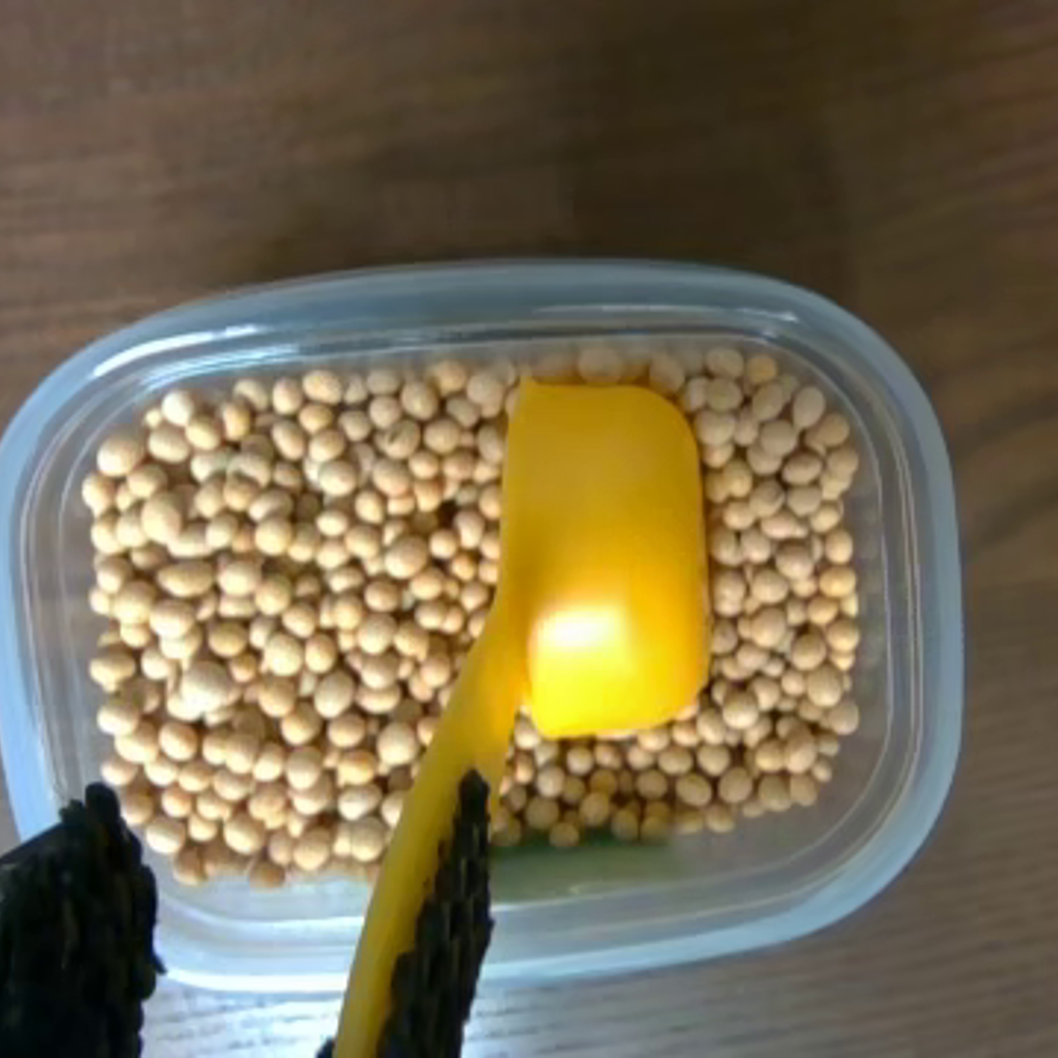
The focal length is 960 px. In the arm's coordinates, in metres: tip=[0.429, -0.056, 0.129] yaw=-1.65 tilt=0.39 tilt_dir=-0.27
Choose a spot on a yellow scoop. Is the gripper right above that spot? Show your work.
Yellow scoop: at (592, 642)
Spot straight below the gripper: (566, 717)
Gap right in the picture: about 0.004 m
Gap up in the picture: about 0.012 m
Picture right, in the arm's axes = (cos(yaw), sin(yaw)) = (cos(-1.65), sin(-1.65)) = (-0.079, -0.997)
Picture up, in the arm's axes = (-sin(yaw), cos(yaw)) = (0.997, -0.079)
Move = gap right * picture right + gap up * picture up = 0.004 * (-0.079, -0.997) + 0.012 * (0.997, -0.079) = (0.012, -0.005) m
New position = tip + move = (0.429, -0.056) + (0.012, -0.005) = (0.441, -0.061) m
Length of the move = sqrt(0.012^2 + (-0.005)^2) = 0.013 m
Lined up (within 0.02 m)? 0.013 < 0.02, so yes
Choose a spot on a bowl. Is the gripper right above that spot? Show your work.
Bowl: at (612, 909)
Spot straight below the gripper: (566, 717)
Gap right in the picture: about 0.009 m
Gap up in the picture: about -0.037 m
Picture right, in the arm's axes = (cos(yaw), sin(yaw)) = (cos(-1.65), sin(-1.65)) = (-0.079, -0.997)
Picture up, in the arm's axes = (-sin(yaw), cos(yaw)) = (0.997, -0.079)
Move = gap right * picture right + gap up * picture up = 0.009 * (-0.079, -0.997) + (-0.037) * (0.997, -0.079) = (-0.038, -0.006) m
New position = tip + move = (0.429, -0.056) + (-0.038, -0.006) = (0.391, -0.062) m
Length of the move = sqrt((-0.038)^2 + (-0.006)^2) = 0.038 m
Lined up (within 0.02 m)? 0.038 >= 0.02, so no
